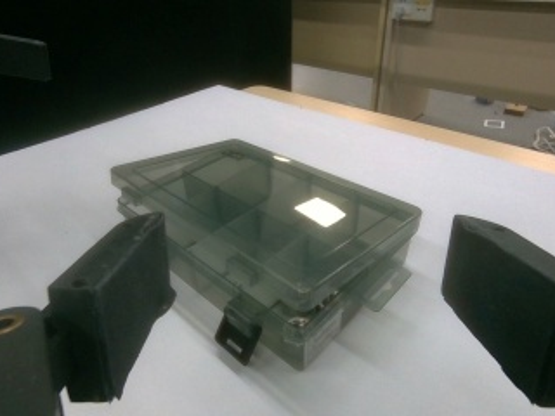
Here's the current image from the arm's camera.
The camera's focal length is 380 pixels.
Query: Locate the box and estimate the distance from the camera (mm).
Result: (264, 231), 286 millimeters
